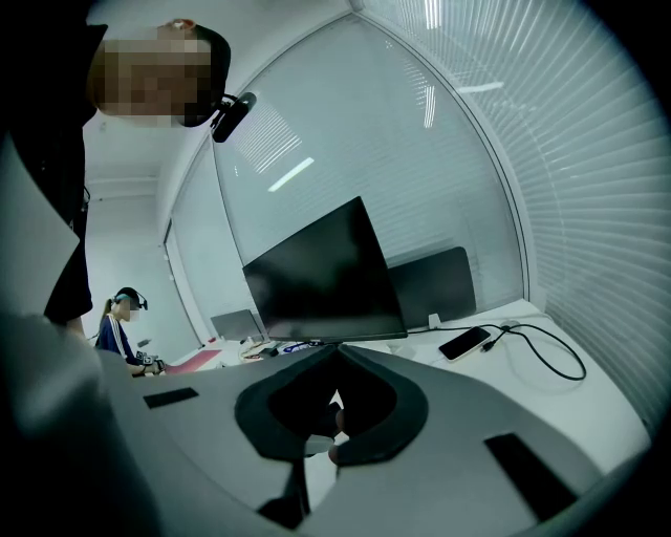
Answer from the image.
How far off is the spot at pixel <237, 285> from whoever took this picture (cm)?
94 centimetres
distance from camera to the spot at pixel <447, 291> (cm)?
44 centimetres
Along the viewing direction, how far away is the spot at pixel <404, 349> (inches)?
17 inches
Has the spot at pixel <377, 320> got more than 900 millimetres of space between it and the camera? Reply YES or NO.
NO
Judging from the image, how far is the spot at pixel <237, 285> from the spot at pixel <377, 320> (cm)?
93 centimetres
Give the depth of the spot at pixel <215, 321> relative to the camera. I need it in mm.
1187 millimetres
